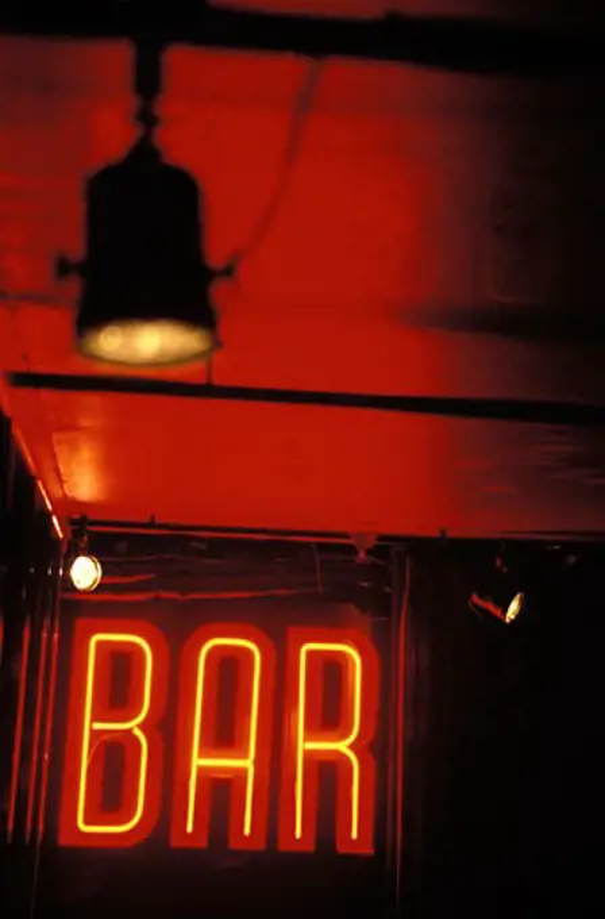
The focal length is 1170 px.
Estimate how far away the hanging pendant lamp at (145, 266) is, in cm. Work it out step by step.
Endpoints: (144, 138), (142, 367)
Real size ≈ 38.5 cm
Apparent size = √((144 − 142)² + (367 − 138)²) = 229 px
Depth = focal length × real size / apparent size = 1170 × 38.5 / 229 = 196.7 cm
